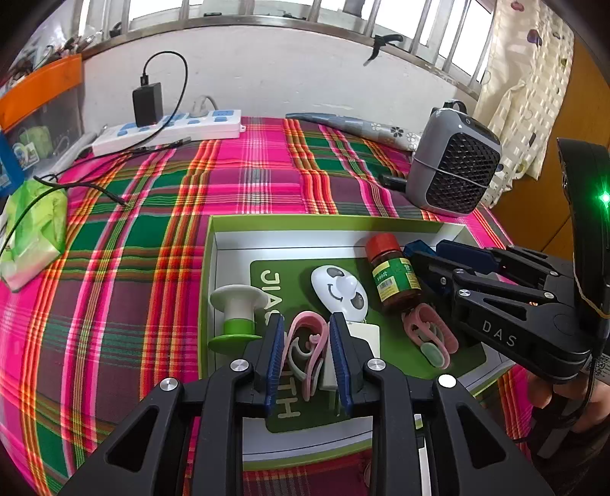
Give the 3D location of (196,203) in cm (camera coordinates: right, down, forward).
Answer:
(-10.1, -5.2, 19.9)

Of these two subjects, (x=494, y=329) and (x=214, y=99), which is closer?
(x=494, y=329)

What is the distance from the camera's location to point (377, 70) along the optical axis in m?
0.42

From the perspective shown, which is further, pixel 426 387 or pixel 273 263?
pixel 273 263

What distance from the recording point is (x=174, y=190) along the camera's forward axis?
0.20m

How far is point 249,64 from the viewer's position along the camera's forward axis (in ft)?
1.18

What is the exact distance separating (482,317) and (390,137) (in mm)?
376

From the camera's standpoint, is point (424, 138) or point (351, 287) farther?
point (424, 138)

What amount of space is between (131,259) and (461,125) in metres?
0.33

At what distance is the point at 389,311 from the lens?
0.16 m

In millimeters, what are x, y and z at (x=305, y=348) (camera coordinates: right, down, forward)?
(0, 49, 123)

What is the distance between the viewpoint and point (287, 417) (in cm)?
10.8

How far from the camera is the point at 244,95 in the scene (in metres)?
0.41

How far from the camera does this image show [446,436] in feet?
0.14

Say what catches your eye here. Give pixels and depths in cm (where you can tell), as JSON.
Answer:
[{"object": "green-and-white spool", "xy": [236, 317], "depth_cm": 11.8}, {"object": "pink clip", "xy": [429, 336], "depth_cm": 13.6}, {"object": "white block", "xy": [366, 336]}, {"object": "green tissue pack", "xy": [34, 229]}, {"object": "white panda-face disc", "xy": [339, 292], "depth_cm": 13.9}, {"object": "black charger", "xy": [148, 105], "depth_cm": 23.1}]

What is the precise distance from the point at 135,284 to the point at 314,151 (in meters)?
0.28

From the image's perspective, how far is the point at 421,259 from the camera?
0.15m

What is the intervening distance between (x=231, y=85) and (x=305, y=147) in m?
0.28
